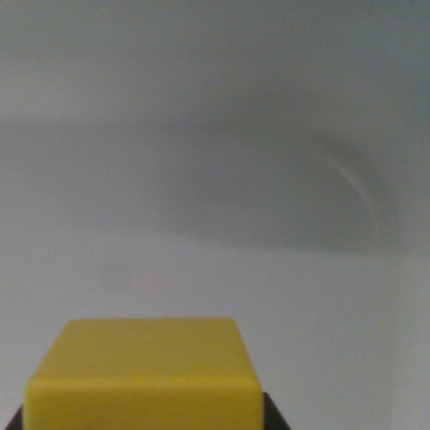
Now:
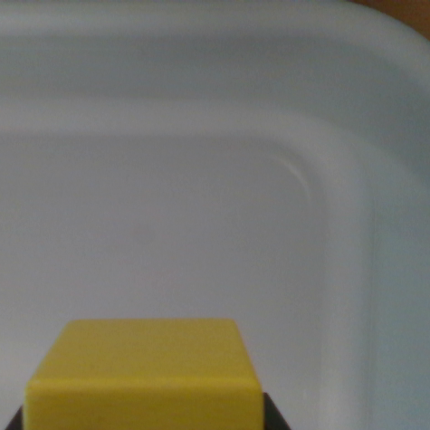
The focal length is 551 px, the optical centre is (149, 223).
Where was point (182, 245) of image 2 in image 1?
[173, 288]
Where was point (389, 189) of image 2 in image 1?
out of view
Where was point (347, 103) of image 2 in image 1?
out of view
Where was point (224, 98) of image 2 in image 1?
[242, 54]
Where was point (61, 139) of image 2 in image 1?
out of view
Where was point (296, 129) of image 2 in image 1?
[357, 104]
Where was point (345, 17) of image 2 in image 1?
out of view
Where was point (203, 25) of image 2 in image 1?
out of view
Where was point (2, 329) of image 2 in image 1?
out of view
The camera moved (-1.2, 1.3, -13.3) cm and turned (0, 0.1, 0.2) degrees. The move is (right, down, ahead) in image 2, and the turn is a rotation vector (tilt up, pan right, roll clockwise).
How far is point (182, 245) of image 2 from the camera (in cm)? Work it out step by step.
Same point in image 1: (173, 288)
Lens distortion: small
Corrected for the turn = (173, 288) rotated by (0, -0.1, -0.2) degrees = (172, 288)
Parallax in y = 288 - 245 = 43 px
Pixels from centre = 288 - 223 = 65 px
Depth = (focal length * move down - pixels from centre * move ahead) / parallax = (551 * 1.3 - 65 * (-13.3)) / 43 = (716.3 - (-864.5)) / 43 = 1580.8 / 43 = 36.8 cm
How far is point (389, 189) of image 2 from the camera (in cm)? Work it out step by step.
Same point in image 1: out of view, so can't triangulate
Depth ~ 34.6 cm
